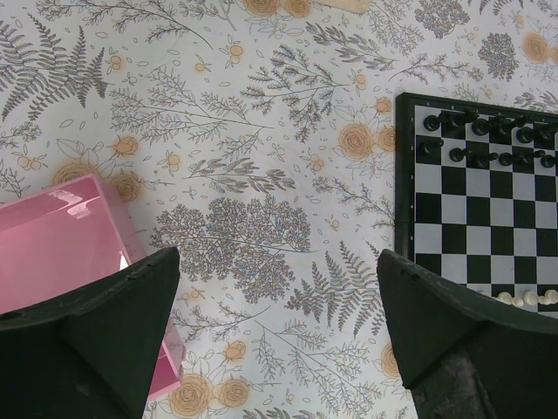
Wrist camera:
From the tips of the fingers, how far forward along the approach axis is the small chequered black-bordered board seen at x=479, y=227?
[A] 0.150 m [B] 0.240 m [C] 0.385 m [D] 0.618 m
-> A
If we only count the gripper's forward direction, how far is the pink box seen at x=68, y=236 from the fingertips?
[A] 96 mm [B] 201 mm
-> A
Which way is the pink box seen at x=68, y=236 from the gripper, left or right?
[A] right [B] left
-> B
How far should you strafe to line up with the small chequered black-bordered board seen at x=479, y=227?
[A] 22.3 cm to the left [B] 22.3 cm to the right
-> B
